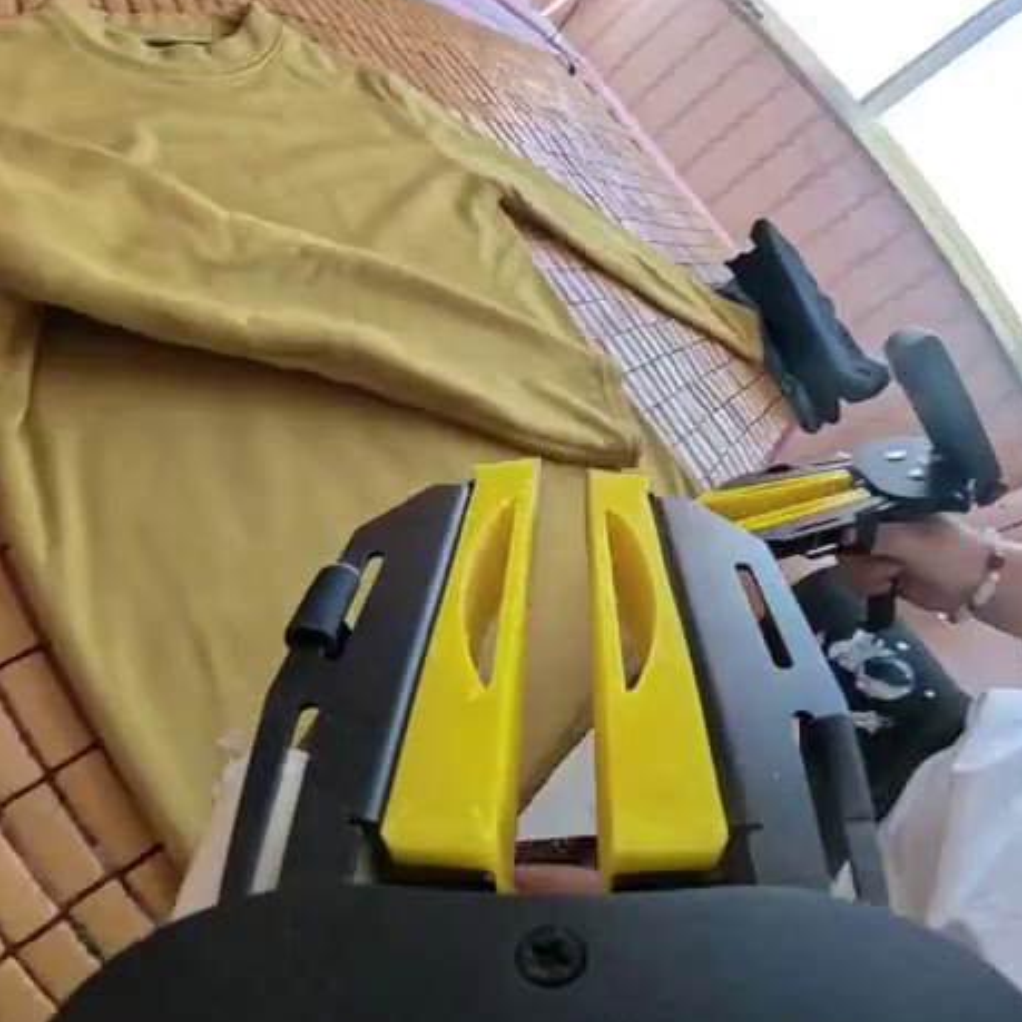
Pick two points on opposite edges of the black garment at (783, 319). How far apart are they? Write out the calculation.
Actual size ≈ 26.5 cm
Opposite edges: (736, 257), (846, 400)
Size in pixels = √((846 − 736)² + (400 − 257)²) = 180 px
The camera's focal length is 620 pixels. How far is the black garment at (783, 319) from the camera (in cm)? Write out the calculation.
Distance from the camera = focal length × actual size / size in pixels = 620 × 26.5 / 180 = 91.3 cm
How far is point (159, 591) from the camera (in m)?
0.190
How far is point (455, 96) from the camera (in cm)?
63.3
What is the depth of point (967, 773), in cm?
25.5
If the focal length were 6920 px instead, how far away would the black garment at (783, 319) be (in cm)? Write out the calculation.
Distance from the camera = focal length × actual size / size in pixels = 6920 × 26.5 / 180 = 1018.8 cm
